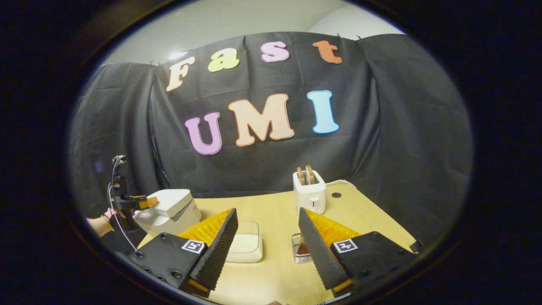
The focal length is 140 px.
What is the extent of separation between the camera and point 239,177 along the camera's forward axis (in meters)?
0.888

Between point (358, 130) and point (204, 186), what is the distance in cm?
117.5

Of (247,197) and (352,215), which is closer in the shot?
(352,215)

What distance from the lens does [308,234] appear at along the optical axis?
0.101m

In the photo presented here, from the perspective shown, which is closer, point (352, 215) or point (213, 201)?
point (352, 215)

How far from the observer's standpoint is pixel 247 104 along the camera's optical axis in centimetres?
76.7

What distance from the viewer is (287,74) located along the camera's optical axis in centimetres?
72.9

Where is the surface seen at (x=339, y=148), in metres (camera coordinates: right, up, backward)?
(0.437, 0.053, -0.784)

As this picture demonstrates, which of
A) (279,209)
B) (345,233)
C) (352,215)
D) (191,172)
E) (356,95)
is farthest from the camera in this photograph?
(191,172)

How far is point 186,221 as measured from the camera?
412 millimetres

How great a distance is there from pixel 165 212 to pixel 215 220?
40.5cm

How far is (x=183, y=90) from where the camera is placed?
729mm

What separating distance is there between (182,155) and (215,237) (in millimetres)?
958

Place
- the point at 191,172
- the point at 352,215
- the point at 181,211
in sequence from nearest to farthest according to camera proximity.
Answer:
1. the point at 181,211
2. the point at 352,215
3. the point at 191,172

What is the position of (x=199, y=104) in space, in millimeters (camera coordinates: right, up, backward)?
(-478, 392, -760)

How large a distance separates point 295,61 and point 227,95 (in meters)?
0.536

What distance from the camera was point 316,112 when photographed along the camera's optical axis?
77.3cm

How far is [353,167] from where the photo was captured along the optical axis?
808 millimetres

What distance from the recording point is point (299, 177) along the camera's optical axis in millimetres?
598

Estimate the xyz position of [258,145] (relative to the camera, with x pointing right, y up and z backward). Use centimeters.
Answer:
(-7.2, 7.3, -83.6)

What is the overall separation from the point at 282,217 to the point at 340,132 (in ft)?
2.179

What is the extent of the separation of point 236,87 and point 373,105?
0.962m
